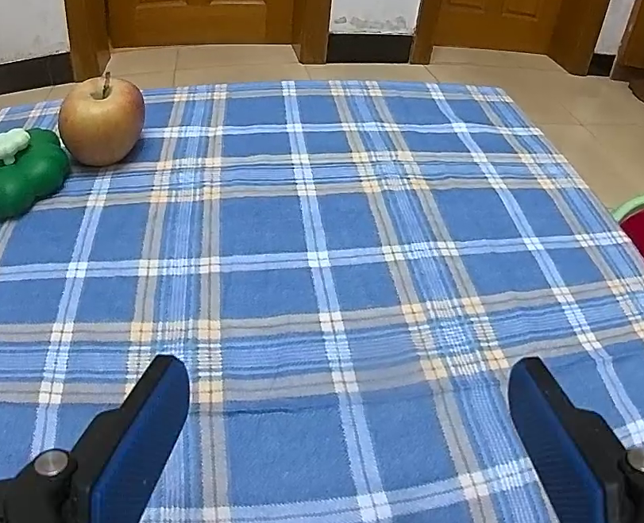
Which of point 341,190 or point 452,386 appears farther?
point 341,190

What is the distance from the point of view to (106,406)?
0.22 meters

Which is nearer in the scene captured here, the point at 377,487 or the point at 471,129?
the point at 377,487

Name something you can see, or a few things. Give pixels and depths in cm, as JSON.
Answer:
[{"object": "blue plaid cloth", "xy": [328, 263], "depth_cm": 29.5}, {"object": "green vegetable-shaped toy", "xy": [14, 182], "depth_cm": 29.7}, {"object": "apple", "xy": [102, 122], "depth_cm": 31.9}]

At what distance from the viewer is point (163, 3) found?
67.80 inches

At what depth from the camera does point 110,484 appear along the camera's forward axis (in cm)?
7.2

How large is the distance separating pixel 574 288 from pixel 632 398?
87mm

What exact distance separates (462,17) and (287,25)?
81.3cm

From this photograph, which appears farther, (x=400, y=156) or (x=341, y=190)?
(x=400, y=156)

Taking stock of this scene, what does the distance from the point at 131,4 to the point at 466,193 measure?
75.05 inches

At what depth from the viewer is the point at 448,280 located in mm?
290

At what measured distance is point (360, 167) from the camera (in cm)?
36.7

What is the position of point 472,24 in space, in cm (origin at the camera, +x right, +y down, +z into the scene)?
(69.6, -110.6, 201.0)

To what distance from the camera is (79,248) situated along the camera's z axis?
288mm

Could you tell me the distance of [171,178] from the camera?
1.126 feet

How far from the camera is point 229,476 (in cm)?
19.9

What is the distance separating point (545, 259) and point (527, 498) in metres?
0.17

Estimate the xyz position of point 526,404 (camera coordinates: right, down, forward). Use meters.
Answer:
(0.045, 0.033, 0.099)
